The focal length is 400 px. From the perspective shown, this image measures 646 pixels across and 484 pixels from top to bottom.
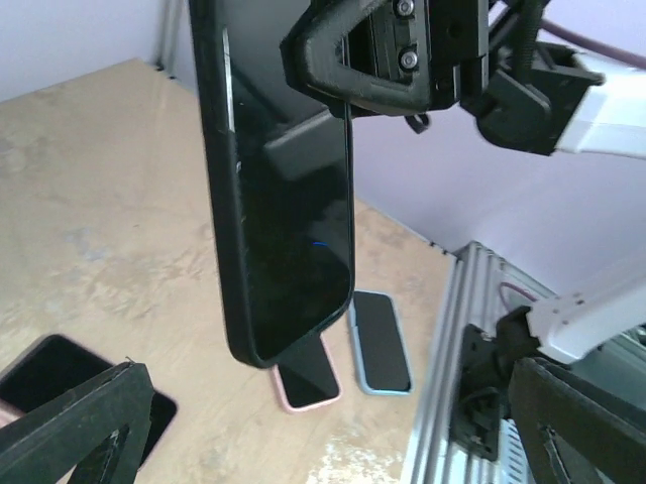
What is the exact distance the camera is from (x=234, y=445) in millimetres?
394

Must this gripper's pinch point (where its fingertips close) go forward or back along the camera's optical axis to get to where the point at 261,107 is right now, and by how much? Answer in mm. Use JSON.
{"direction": "forward", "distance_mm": 26}

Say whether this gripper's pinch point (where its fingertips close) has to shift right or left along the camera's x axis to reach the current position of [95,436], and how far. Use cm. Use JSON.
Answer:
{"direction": "left", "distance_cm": 4.5}

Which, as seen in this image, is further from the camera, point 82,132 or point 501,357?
point 82,132

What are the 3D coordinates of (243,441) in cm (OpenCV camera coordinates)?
(-8.2, 20.2, 40.0)

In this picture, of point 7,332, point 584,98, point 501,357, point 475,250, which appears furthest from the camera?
point 475,250

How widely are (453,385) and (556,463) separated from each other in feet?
1.71

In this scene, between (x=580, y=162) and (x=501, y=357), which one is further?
(x=580, y=162)

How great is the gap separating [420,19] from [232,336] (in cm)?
15.3

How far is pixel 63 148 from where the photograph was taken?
21.08 inches

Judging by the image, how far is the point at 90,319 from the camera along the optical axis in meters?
0.41

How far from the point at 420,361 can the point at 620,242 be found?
458 millimetres

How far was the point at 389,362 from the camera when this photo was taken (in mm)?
521

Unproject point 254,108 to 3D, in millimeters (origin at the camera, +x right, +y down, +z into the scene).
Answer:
(-21, -41, 119)

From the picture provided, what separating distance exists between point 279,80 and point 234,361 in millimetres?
382

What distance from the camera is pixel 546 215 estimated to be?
72.3 cm

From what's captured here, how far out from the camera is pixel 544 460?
0.266 feet

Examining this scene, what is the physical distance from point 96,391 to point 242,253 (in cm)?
5.6

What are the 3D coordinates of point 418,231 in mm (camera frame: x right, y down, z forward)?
(197, -25, 827)

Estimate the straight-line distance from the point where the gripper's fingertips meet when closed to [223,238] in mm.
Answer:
55

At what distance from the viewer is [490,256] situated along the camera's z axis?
31.43 inches

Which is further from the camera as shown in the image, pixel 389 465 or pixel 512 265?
pixel 512 265

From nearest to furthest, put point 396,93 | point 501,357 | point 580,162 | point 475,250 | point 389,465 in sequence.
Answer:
point 396,93 → point 389,465 → point 501,357 → point 580,162 → point 475,250

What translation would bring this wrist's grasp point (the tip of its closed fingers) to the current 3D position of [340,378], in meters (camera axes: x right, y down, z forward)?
(0.019, 0.135, 0.395)

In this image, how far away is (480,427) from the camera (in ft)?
1.71

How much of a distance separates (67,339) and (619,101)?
0.50 meters

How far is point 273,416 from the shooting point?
1.399ft
